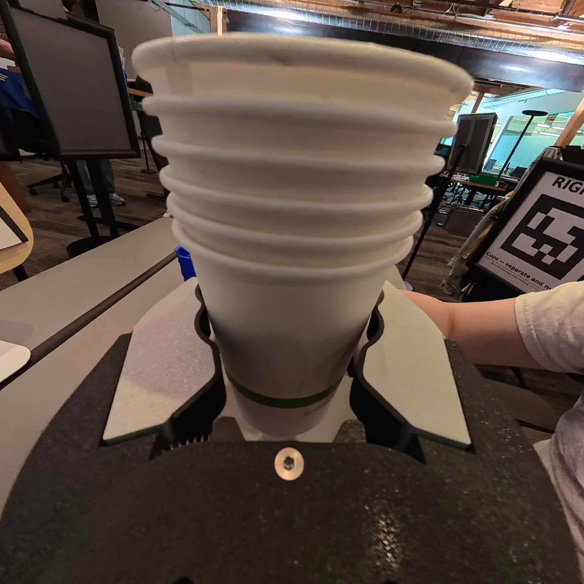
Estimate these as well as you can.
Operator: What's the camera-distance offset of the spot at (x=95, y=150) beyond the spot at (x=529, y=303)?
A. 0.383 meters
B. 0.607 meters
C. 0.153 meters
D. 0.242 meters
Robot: A
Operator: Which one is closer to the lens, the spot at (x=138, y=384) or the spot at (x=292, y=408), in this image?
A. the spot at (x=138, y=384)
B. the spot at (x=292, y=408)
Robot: A
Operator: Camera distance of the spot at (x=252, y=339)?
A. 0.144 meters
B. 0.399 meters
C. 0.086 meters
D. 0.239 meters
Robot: C
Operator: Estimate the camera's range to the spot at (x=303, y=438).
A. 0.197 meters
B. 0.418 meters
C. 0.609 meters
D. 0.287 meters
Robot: D
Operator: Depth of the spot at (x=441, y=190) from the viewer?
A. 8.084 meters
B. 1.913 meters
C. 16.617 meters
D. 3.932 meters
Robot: B
